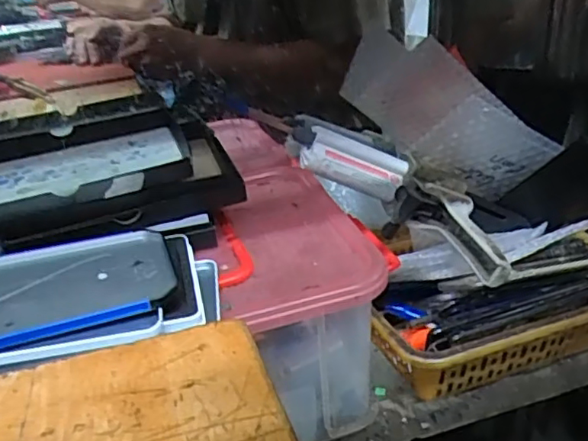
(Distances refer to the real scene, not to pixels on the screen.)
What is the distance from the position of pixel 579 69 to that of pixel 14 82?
2.179 ft

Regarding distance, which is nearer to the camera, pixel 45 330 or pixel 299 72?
pixel 45 330

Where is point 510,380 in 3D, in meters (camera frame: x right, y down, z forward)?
(0.190, 0.140, 0.539)

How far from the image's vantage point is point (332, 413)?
470 mm

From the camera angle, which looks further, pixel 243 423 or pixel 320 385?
pixel 320 385

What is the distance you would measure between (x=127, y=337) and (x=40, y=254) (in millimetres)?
112

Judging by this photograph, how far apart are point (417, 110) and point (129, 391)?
370 millimetres

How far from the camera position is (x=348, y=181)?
560 mm

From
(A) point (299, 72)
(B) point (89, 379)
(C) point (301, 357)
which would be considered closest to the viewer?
(B) point (89, 379)

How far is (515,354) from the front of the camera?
515 millimetres

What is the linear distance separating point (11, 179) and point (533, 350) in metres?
0.444

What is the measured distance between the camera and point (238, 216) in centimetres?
49.7

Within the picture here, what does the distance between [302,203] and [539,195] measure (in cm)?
23.6

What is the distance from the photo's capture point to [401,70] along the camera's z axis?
1.834ft

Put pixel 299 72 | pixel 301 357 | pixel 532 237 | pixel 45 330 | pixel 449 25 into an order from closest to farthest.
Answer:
pixel 45 330, pixel 301 357, pixel 532 237, pixel 449 25, pixel 299 72

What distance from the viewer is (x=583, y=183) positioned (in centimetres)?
56.2

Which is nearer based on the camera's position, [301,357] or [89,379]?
[89,379]

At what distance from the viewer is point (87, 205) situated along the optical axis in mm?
417

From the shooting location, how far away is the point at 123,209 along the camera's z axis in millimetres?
428

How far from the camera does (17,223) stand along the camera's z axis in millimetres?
406

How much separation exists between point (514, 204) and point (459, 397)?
197 mm

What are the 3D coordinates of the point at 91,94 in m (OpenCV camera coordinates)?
(-0.260, -0.161, 0.773)

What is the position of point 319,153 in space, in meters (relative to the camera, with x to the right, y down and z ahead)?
(0.022, -0.060, 0.546)
